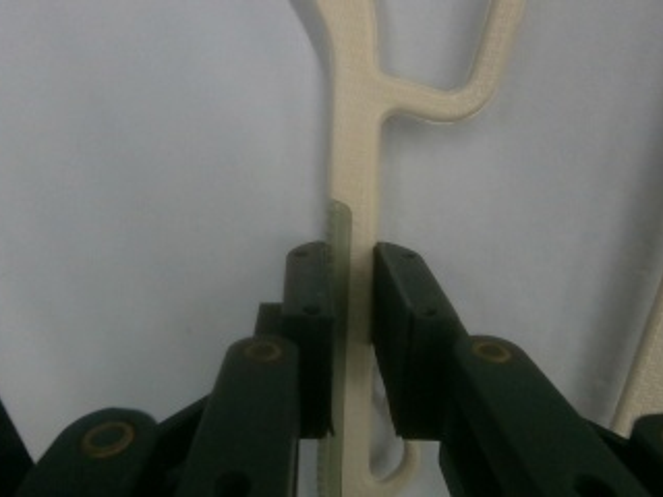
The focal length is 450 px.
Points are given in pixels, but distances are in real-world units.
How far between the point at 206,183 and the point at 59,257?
0.044 m

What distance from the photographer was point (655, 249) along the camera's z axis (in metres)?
0.115

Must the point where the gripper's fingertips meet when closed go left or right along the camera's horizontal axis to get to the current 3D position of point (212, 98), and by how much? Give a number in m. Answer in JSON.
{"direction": "left", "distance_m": 0.033}

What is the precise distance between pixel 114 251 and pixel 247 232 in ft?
0.115

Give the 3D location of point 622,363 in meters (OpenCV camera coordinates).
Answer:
(0.071, 0.028, 0.113)

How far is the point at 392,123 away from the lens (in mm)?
95

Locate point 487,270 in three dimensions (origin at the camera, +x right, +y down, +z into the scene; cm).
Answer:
(3.9, 0.5, 11.5)

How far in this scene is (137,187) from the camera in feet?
0.369

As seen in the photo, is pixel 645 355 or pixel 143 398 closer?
pixel 645 355

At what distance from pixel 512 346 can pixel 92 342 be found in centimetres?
10.2

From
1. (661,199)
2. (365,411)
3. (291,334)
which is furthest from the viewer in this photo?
(661,199)

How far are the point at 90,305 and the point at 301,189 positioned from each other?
0.063 metres

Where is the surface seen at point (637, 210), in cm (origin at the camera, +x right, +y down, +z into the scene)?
(7.5, -0.9, 11.4)

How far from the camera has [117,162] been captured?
4.41 inches

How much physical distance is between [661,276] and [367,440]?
3.10 inches

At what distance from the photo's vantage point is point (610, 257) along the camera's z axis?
0.115 meters

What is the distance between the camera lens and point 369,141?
8.9 cm

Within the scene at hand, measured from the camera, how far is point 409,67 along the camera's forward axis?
3.93 inches

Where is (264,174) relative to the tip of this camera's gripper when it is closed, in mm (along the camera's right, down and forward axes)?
(-20, -25, 0)

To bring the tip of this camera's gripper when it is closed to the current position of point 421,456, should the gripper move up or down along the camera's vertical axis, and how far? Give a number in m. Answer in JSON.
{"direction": "down", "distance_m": 0.038}

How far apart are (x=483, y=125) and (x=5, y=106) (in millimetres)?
121

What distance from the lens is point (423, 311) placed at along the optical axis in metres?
0.073

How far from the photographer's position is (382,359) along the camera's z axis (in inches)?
3.34

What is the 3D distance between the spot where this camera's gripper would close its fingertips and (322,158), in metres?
0.029

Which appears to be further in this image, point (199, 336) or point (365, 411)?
point (199, 336)

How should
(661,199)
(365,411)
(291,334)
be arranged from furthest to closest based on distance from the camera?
(661,199), (365,411), (291,334)

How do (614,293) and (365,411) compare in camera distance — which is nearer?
(365,411)
